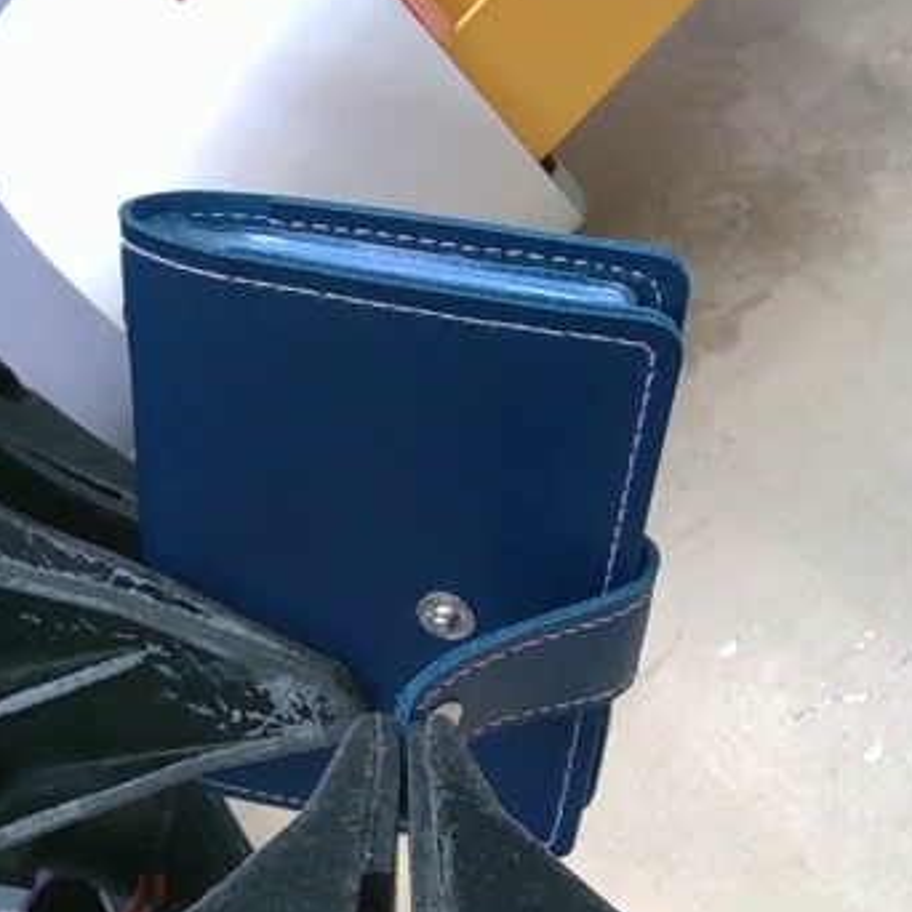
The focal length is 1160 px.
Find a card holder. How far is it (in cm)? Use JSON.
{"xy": [406, 372], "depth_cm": 15.1}
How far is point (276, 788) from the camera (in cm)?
19.9
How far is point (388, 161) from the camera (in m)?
0.441
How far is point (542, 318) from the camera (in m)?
0.143
